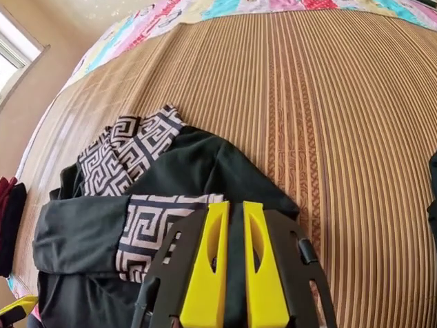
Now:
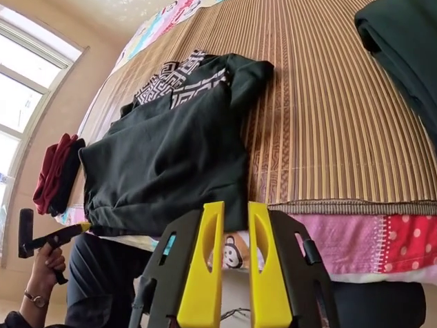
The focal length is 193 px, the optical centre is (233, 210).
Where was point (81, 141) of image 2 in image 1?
[21, 186]
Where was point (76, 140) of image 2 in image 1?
[15, 185]
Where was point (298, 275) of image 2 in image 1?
on the gripper
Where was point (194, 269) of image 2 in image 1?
moved
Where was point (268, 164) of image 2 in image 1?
out of view
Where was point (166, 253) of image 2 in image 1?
on the gripper
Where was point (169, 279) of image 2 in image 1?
on the gripper
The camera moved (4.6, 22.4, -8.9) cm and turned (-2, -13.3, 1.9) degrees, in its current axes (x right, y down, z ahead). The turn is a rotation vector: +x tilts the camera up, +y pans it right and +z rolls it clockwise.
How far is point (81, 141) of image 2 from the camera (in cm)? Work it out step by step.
Match in image 1: (21, 186)
Lens distortion: too large to triangulate
Depth by eye ≈ 65.8 cm
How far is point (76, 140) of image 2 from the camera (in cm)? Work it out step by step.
Match in image 1: (15, 185)
Lens distortion: too large to triangulate
Depth by eye ≈ 64.5 cm
